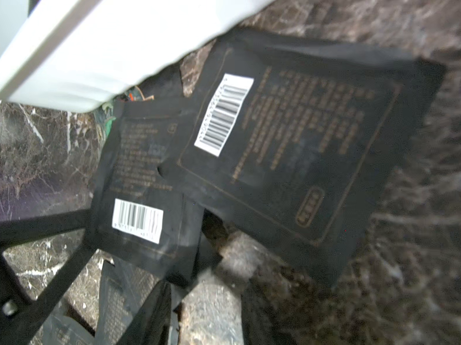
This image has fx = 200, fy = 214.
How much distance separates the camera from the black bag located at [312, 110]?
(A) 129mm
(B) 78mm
(B) 78mm

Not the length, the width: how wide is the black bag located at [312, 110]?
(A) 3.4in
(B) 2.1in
(A) 3.4in

